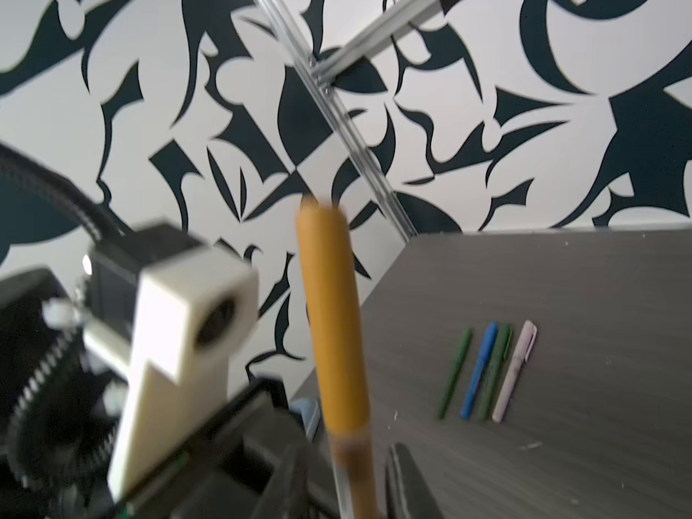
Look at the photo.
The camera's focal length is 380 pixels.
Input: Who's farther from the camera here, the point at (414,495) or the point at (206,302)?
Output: The point at (206,302).
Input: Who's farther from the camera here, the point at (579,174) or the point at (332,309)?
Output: The point at (579,174).
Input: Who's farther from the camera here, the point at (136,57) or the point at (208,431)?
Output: The point at (136,57).
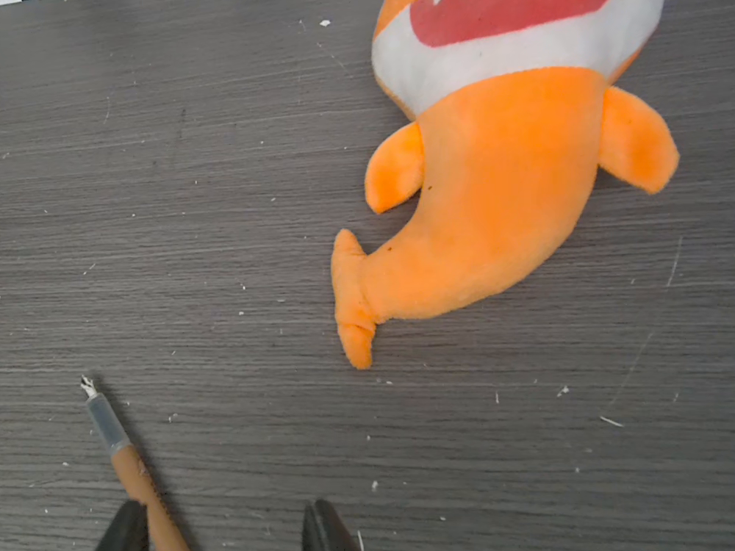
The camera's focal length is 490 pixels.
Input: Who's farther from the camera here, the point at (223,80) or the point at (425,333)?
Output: The point at (223,80).
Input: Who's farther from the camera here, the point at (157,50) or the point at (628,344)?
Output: The point at (157,50).
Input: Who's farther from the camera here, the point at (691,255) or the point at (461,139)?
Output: The point at (691,255).
